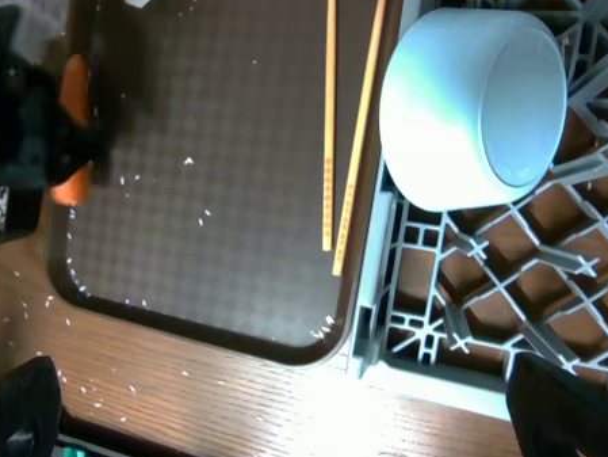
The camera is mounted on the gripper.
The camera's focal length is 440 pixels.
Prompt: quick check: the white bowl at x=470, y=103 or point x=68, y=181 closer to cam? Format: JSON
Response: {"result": "white bowl at x=470, y=103"}

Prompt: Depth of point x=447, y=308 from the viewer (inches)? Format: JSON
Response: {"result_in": 12.3}

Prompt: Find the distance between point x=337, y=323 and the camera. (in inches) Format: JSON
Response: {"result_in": 13.9}

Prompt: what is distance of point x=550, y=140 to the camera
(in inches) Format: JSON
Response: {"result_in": 9.8}

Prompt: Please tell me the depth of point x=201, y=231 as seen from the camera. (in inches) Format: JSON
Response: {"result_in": 15.0}

